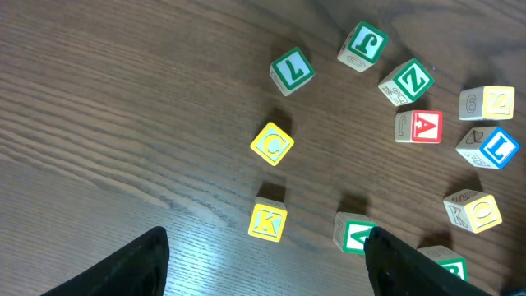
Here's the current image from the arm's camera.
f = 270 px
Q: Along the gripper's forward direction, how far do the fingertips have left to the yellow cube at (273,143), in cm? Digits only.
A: 14.8
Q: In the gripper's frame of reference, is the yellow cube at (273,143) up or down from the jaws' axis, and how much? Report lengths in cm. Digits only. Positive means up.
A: -3.0
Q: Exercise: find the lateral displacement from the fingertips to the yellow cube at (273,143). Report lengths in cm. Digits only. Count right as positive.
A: 0.8
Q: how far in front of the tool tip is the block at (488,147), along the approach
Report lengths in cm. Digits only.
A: 15.4
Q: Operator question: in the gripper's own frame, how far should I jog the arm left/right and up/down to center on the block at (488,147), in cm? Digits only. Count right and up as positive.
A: (21.1, -3.7)
